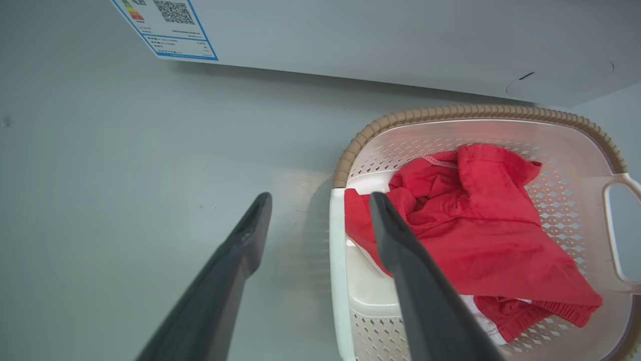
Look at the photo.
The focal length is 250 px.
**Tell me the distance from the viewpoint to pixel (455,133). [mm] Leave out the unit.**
222

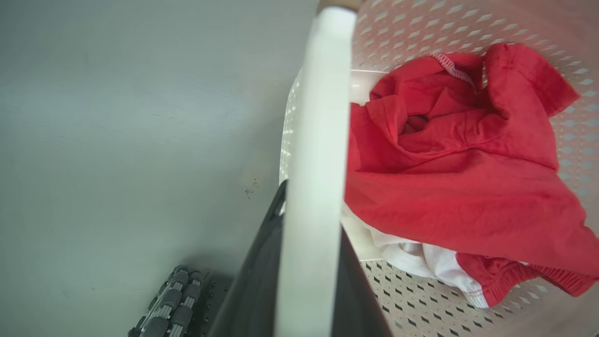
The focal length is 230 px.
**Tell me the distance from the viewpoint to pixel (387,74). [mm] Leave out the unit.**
192

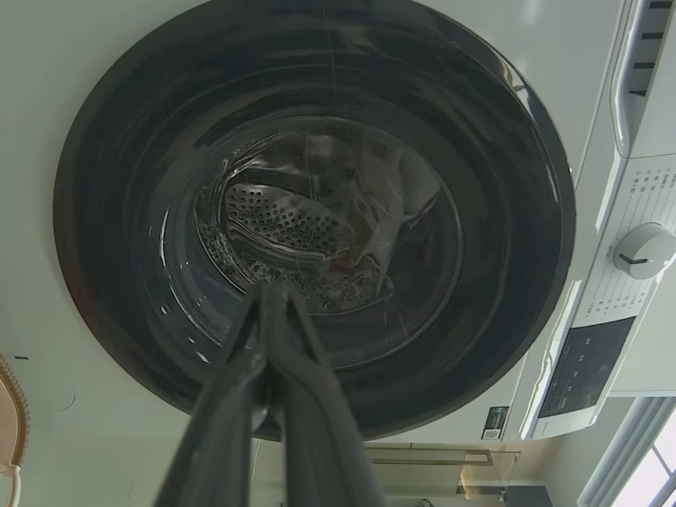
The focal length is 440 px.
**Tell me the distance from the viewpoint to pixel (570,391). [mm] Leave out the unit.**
604

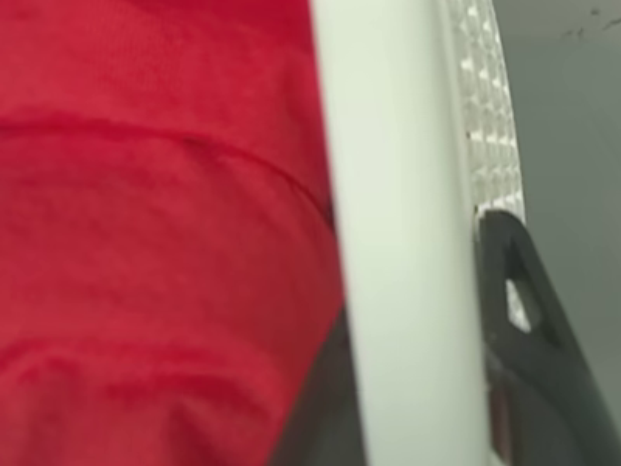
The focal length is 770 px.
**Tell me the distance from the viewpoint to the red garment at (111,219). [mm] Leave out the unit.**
137

